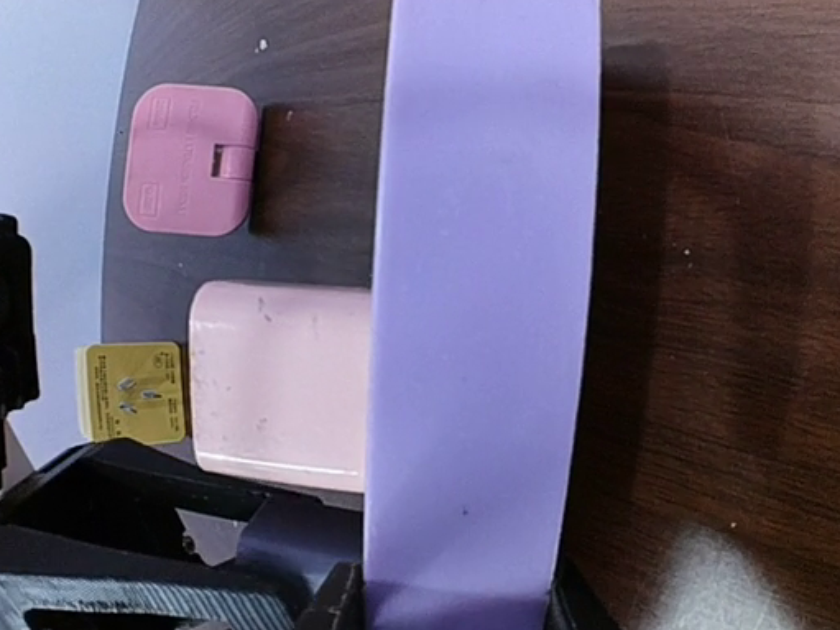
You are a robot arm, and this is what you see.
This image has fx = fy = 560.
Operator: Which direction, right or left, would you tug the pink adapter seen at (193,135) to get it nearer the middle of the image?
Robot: right
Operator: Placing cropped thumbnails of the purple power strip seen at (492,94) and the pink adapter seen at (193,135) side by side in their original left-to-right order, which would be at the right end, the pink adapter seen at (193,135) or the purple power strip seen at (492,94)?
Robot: the purple power strip
